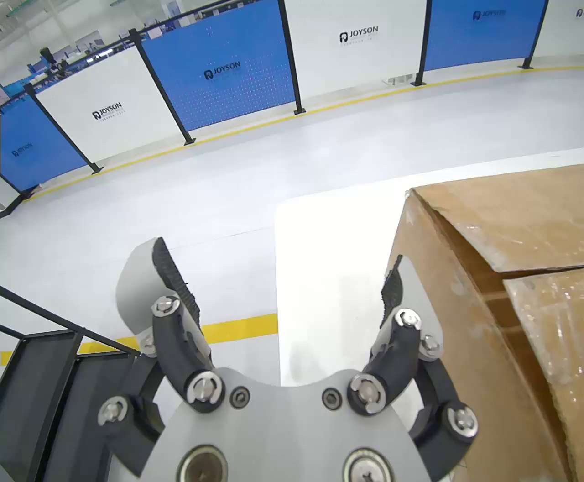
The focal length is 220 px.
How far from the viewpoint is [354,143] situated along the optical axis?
1831 millimetres

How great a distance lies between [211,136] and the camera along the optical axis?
8.465 ft

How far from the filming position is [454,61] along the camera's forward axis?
7.177 ft

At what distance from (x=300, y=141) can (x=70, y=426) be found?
242.8 centimetres

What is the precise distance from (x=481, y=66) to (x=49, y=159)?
17.849 ft

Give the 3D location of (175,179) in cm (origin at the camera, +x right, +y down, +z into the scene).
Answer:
(-106.6, -65.9, 212.9)

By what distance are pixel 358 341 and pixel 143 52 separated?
3.033 metres

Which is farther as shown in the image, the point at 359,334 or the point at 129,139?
the point at 129,139

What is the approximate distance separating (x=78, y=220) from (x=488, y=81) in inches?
178.29

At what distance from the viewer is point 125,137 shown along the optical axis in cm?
255.2

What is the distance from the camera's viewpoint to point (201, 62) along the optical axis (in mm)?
2102

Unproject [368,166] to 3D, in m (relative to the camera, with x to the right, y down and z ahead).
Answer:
(0.634, -0.590, 1.605)

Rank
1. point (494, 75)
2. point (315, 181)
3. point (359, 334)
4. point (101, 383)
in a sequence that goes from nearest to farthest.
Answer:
point (359, 334) → point (101, 383) → point (315, 181) → point (494, 75)

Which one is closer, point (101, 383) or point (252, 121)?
point (101, 383)

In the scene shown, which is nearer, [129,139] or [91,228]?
[91,228]

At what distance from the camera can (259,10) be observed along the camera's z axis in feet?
6.071

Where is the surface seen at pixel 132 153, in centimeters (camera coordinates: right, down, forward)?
(-196.7, -120.3, 273.9)

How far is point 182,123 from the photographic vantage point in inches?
98.03

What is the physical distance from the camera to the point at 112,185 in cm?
238.5

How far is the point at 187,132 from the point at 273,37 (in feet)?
4.456

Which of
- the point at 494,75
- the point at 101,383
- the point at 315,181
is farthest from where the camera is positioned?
the point at 494,75

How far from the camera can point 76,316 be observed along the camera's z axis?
1315mm

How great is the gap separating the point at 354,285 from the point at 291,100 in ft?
8.797
